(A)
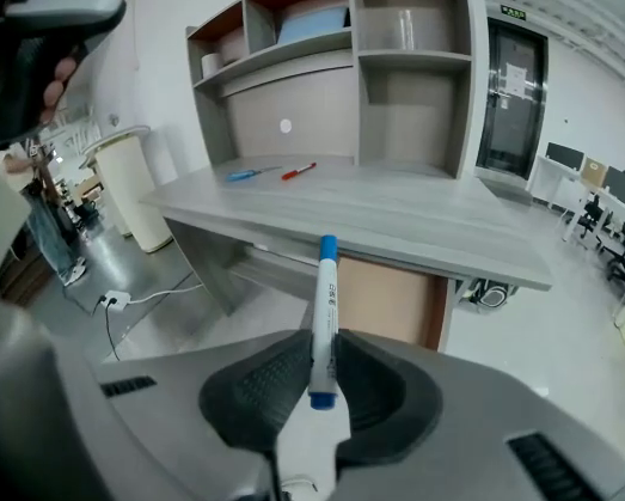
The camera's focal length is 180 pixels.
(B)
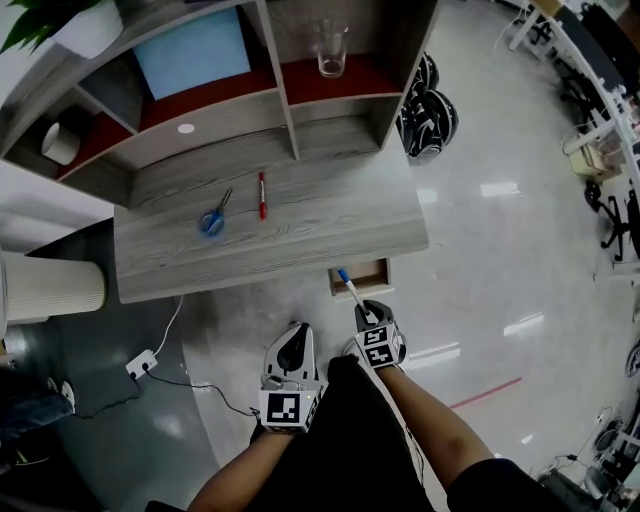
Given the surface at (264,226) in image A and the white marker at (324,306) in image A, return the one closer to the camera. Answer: white marker at (324,306) in image A
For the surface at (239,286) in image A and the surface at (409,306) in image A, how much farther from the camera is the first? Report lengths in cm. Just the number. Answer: 70.1
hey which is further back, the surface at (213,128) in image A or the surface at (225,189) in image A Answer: surface at (213,128) in image A
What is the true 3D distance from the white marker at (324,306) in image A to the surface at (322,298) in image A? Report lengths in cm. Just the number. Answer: 0.7
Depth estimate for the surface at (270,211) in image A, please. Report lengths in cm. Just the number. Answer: 26.0
